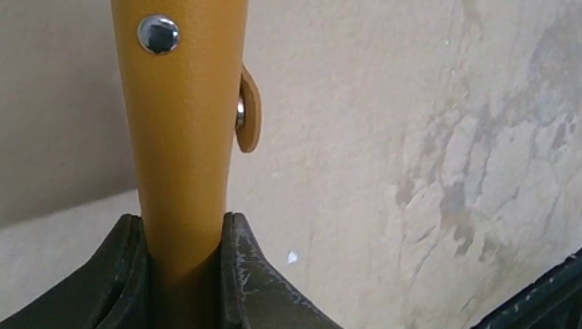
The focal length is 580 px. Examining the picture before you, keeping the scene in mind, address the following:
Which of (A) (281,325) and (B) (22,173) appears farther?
(B) (22,173)

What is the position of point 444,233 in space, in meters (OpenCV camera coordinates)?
(0.085, 0.038, 0.339)

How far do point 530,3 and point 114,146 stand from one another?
285 mm

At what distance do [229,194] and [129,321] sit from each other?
153mm

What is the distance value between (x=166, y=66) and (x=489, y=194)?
31.2 centimetres

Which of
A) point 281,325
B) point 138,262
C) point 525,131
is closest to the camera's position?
point 281,325

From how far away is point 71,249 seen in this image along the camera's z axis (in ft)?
0.617

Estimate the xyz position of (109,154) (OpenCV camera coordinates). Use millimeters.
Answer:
(-63, -3, 192)

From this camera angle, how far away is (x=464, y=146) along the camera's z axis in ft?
1.116

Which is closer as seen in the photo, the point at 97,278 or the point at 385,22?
the point at 97,278

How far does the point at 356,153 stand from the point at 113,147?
125 millimetres

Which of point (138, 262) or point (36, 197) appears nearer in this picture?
point (138, 262)

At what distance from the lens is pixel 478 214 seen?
361 millimetres

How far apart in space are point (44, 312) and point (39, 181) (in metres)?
0.110

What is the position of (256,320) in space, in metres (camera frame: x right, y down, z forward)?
(-0.005, 0.021, 0.081)

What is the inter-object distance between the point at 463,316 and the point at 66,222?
26.4 cm

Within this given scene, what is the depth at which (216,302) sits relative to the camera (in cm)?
11.9

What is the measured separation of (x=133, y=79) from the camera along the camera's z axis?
9.1 cm

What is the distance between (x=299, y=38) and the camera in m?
0.242

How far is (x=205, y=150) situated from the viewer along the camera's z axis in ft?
0.324

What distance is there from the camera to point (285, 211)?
0.253 meters

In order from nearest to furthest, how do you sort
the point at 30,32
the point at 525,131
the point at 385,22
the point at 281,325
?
the point at 281,325, the point at 30,32, the point at 385,22, the point at 525,131

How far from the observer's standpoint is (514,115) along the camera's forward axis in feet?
1.222
